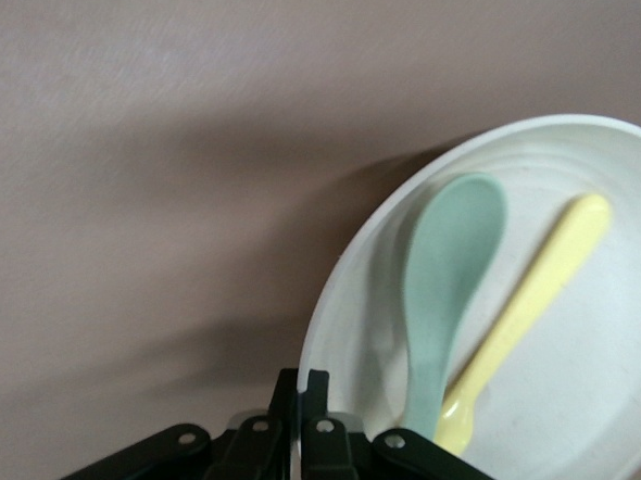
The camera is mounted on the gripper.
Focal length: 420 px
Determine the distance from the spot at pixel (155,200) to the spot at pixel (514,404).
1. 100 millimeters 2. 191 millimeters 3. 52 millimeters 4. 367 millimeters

2

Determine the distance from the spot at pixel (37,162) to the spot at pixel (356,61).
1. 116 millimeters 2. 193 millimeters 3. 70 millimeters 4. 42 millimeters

1

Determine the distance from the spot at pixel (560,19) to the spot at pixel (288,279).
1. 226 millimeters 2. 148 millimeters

2

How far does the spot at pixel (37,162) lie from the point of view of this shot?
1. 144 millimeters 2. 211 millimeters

1

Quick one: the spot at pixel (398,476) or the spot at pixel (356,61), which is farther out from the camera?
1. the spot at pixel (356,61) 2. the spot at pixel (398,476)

1

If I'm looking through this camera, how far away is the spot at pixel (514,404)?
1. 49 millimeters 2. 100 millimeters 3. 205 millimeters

3

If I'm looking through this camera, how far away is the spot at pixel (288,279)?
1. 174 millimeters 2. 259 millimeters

1

